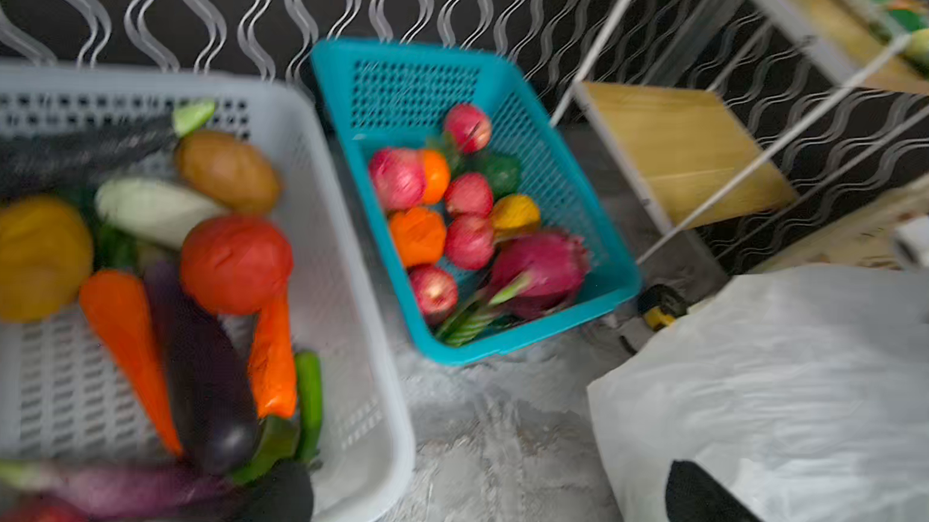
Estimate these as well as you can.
Suppose a toy car drives from the purple aubergine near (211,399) straight to the photo's right side. Does it have to cross the middle of the photo? yes
If you pan a magnifier upward starting at the photo's bottom edge, which of the carrot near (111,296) or the purple aubergine does it pass over first? the purple aubergine
If the robot turned its wrist camera as little as possible so that the carrot ended up dead centre, would it turn left or right? left
